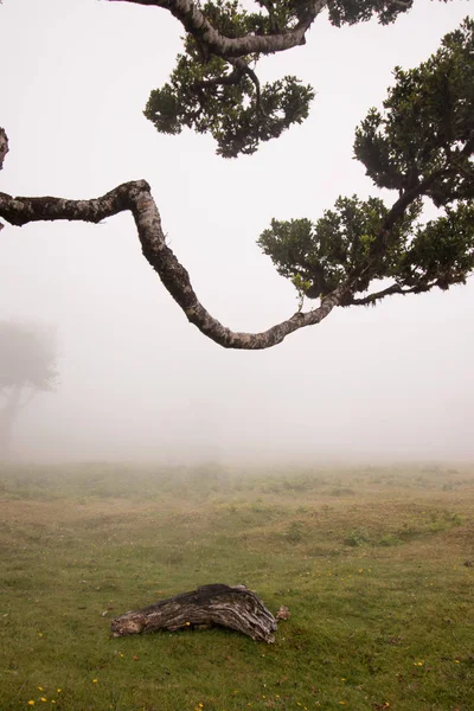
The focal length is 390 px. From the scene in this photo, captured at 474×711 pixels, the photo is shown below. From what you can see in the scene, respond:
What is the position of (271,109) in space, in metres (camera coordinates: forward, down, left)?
(14.91, -9.42, -1.34)

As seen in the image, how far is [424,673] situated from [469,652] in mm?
1497

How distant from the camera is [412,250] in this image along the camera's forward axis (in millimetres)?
13234

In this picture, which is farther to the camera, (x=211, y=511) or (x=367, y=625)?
(x=211, y=511)

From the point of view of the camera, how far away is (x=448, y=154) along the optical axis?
13.1 meters

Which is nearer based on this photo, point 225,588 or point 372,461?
point 225,588

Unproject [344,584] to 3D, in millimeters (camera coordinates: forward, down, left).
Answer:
(14625, 8617, -4030)

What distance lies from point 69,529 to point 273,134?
25739 mm

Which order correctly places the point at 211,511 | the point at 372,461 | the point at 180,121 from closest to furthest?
the point at 180,121, the point at 211,511, the point at 372,461

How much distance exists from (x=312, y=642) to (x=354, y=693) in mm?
2127

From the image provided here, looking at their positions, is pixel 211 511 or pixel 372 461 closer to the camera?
pixel 211 511

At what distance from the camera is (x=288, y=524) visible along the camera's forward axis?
24.1 m

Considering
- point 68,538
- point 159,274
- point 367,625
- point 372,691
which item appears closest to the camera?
point 159,274

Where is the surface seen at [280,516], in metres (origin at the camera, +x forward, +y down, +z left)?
(27.03, 11.15, -3.00)

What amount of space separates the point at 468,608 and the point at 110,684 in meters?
10.5

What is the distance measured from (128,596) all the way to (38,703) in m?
7.61

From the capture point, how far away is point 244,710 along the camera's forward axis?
8.41 m

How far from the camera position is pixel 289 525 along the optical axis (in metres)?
23.8

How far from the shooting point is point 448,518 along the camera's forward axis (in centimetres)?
2148

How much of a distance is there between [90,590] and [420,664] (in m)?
12.0

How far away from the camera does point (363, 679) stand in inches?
382

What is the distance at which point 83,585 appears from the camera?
16.0 metres

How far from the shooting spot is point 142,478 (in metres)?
46.2
